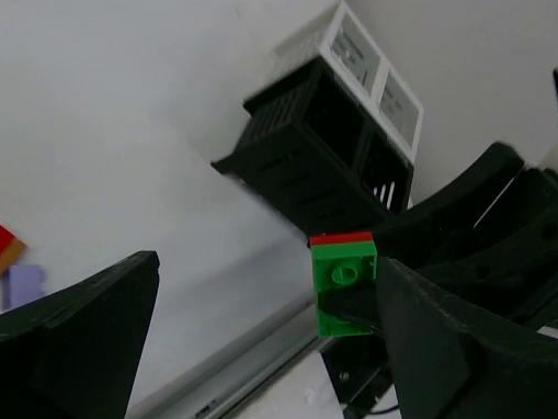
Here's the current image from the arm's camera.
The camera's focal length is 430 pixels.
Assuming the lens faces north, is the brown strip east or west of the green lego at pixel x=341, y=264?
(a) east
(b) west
b
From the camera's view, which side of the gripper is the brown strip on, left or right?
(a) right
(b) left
b
